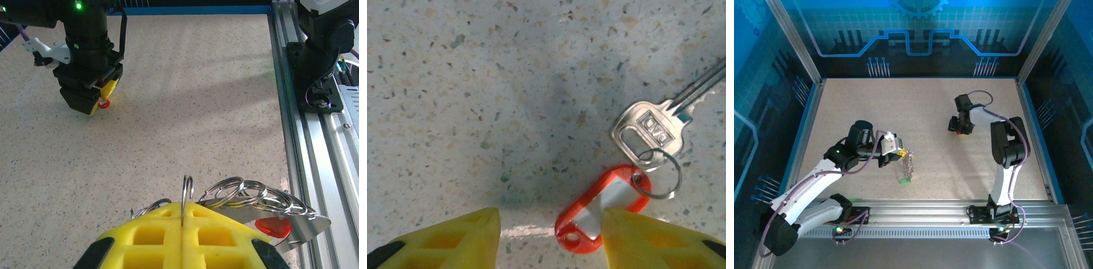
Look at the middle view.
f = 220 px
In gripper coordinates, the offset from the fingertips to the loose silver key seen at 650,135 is 38 millimetres to the right, 36 millimetres up and 8 millimetres forward.
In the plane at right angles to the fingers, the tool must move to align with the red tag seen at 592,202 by 18 millimetres to the right and 5 millimetres up.
